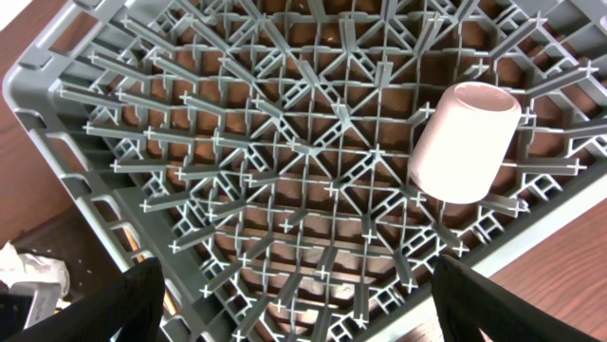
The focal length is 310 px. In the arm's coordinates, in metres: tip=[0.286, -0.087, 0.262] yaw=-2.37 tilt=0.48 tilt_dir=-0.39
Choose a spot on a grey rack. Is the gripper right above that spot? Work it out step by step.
Grey rack: at (87, 101)
Going straight down, the gripper lands at: (347, 203)
Offset right in the picture ≈ -0.311 m
Offset up in the picture ≈ 0.118 m
Picture right, in the arm's axes = (cos(yaw), sin(yaw)) = (cos(-2.37), sin(-2.37)) = (-0.717, -0.697)
Picture up, in the arm's axes = (-sin(yaw), cos(yaw)) = (0.697, -0.717)
Move = offset right × picture right + offset up × picture up = -0.311 × (-0.717, -0.697) + 0.118 × (0.697, -0.717) = (0.305, 0.132) m
Goal = tip + move = (0.286, -0.087) + (0.305, 0.132) = (0.591, 0.045) m
Length of the move = √(0.305² + 0.132²) = 0.332 m
Lined up (within 0.02 m)? 0.332 ≥ 0.02, so no
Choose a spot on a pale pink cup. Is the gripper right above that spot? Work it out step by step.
Pale pink cup: at (456, 160)
Going straight down, the gripper lands at: (347, 203)
Offset right in the picture ≈ 0.093 m
Offset up in the picture ≈ 0.046 m
Picture right, in the arm's axes = (cos(yaw), sin(yaw)) = (cos(-2.37), sin(-2.37)) = (-0.717, -0.697)
Picture up, in the arm's axes = (-sin(yaw), cos(yaw)) = (0.697, -0.717)
Move = offset right × picture right + offset up × picture up = 0.093 × (-0.717, -0.697) + 0.046 × (0.697, -0.717) = (-0.035, -0.098) m
Goal = tip + move = (0.286, -0.087) + (-0.035, -0.098) = (0.251, -0.185) m
Length of the move = √((-0.035)² + (-0.098)²) = 0.104 m
Lined up (within 0.02 m)? 0.104 ≥ 0.02, so no
